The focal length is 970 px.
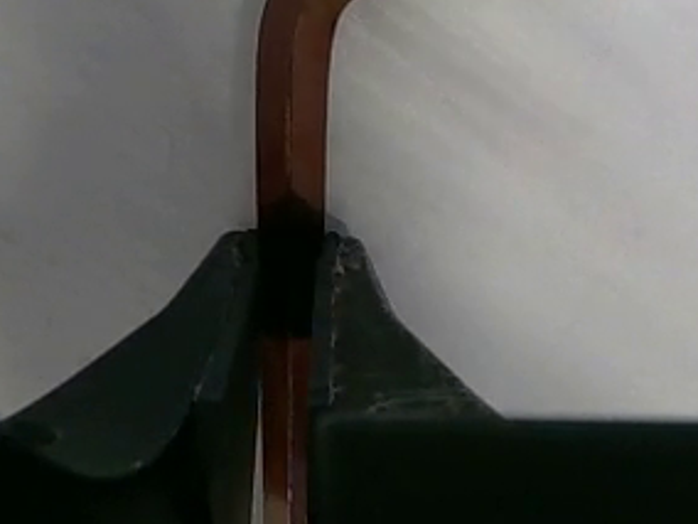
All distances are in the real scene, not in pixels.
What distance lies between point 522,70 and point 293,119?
0.034 metres

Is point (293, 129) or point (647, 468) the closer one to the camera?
point (647, 468)

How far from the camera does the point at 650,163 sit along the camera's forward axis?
14.6 centimetres

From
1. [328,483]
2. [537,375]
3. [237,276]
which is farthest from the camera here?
[537,375]

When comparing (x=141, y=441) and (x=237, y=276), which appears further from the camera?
(x=237, y=276)

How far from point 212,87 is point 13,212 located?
1.46 inches

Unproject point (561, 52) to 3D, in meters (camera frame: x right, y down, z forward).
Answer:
(0.030, -0.030, 0.136)

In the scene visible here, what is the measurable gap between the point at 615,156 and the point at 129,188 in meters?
0.073

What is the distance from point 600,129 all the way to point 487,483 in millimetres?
117

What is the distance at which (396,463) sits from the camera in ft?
0.111

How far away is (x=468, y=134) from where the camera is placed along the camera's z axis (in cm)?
14.2

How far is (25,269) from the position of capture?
0.494ft

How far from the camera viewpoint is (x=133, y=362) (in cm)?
9.5

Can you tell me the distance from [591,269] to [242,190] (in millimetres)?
57

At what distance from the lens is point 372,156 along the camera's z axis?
0.143 meters

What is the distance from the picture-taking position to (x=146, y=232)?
148 millimetres

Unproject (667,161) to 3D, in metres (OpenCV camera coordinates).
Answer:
(0.048, -0.015, 0.146)

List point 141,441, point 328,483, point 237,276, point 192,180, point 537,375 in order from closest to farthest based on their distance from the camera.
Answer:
point 328,483 → point 141,441 → point 237,276 → point 192,180 → point 537,375

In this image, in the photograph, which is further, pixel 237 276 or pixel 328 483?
pixel 237 276

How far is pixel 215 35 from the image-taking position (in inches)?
5.21

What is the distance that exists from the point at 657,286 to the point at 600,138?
0.029m

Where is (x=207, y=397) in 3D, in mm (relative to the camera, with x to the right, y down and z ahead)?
(-12, 12, 86)

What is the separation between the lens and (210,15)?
131 mm
